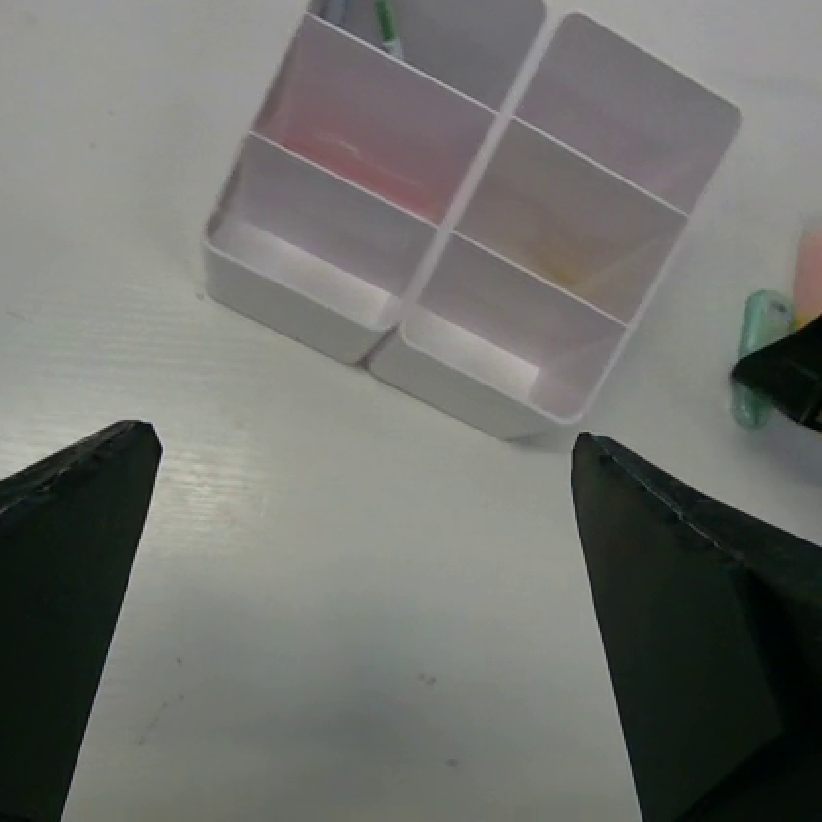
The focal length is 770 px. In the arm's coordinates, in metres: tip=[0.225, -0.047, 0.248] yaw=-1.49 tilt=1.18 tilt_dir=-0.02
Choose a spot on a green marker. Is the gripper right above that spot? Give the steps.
Green marker: pixel (387, 28)
Going straight down, the gripper lands at: (261, 528)
Gap right in the image: about 0.037 m
Gap up in the image: about 0.218 m
Image right, in the arm's axes = (cos(yaw), sin(yaw)) = (cos(-1.49), sin(-1.49)) = (0.081, -0.997)
Image up, in the arm's axes = (-sin(yaw), cos(yaw)) = (0.997, 0.081)
Move = gap right * image right + gap up * image up = 0.037 * (0.081, -0.997) + 0.218 * (0.997, 0.081) = (0.220, -0.019) m
Target = tip + move = (0.225, -0.047) + (0.220, -0.019) = (0.445, -0.066) m
Length of the move = sqrt(0.220^2 + (-0.019)^2) = 0.221 m
Lined up (within 0.02 m)? 0.221 >= 0.02, so no
